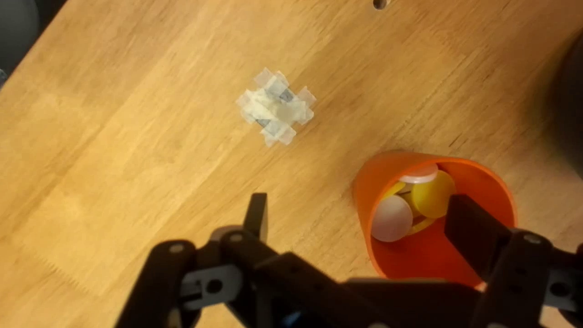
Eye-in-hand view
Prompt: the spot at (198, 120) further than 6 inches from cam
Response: yes

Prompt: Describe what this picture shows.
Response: A black gripper is over a wooden surface beside an orange cup holding white and yellow discs, with a patch of crossed tape strips nearby.

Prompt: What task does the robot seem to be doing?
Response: Handling a cup of discs

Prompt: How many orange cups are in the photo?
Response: There is one orange cup.

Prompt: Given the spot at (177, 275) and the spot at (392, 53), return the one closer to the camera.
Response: spot at (177, 275)

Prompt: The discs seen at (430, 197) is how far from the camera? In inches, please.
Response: 8.0

